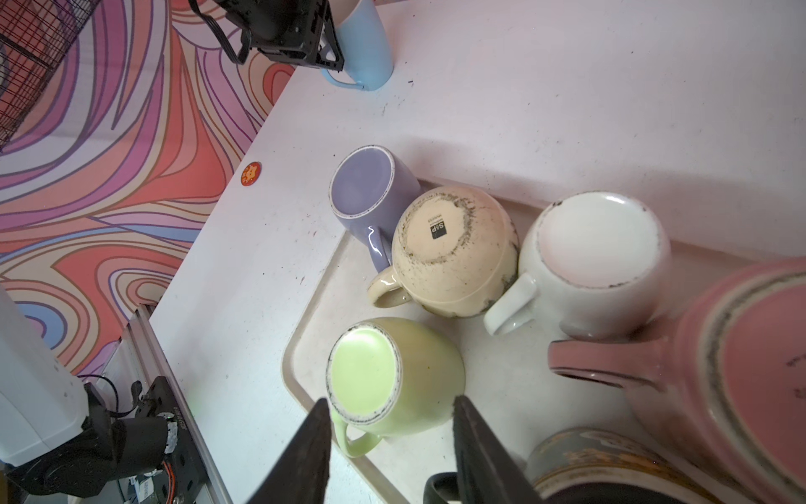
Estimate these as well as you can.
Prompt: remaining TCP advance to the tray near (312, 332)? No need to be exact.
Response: Roughly 20 cm

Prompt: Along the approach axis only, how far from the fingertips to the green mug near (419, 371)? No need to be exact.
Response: Roughly 7 cm

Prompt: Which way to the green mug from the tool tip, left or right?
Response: Right

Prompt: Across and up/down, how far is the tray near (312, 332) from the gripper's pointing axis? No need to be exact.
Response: Left by 9 cm / down by 15 cm

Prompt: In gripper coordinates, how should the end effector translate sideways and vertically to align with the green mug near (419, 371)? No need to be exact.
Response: Right by 2 cm / down by 6 cm

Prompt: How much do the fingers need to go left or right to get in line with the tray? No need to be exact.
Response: Left by 9 cm

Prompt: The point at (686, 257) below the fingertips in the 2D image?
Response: No

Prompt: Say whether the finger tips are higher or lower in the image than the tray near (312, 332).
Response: Lower

